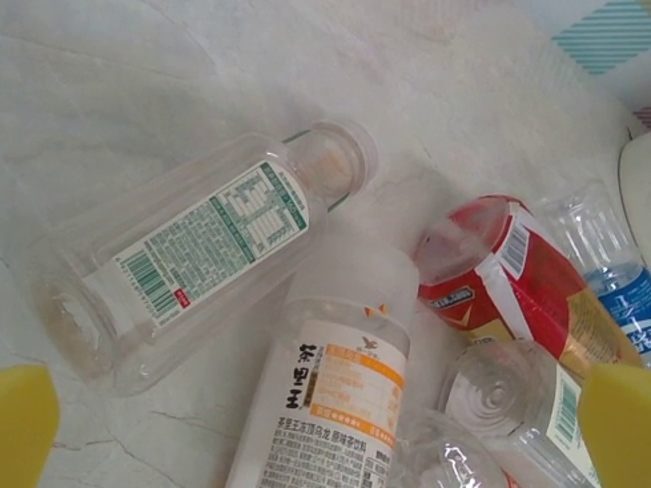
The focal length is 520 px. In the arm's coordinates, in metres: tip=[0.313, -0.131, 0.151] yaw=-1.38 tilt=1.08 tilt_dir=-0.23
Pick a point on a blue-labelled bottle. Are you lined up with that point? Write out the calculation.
Blue-labelled bottle: at (582, 221)
Going straight down, the gripper lands at: (91, 429)
Error right in the picture ≈ 0.278 m
Error up in the picture ≈ 0.135 m
Picture right, in the arm's axes = (cos(yaw), sin(yaw)) = (cos(-1.38), sin(-1.38)) = (0.190, -0.982)
Picture up, in the arm's axes = (-sin(yaw), cos(yaw)) = (0.982, 0.190)
Move = error right * picture right + error up * picture up = 0.278 * (0.190, -0.982) + 0.135 * (0.982, 0.190) = (0.185, -0.247) m
New position = tip + move = (0.313, -0.131) + (0.185, -0.247) = (0.498, -0.378) m
Length of the move = sqrt(0.185^2 + (-0.247)^2) = 0.309 m
Lined up (within 0.02 m)? 0.309 >= 0.02, so no
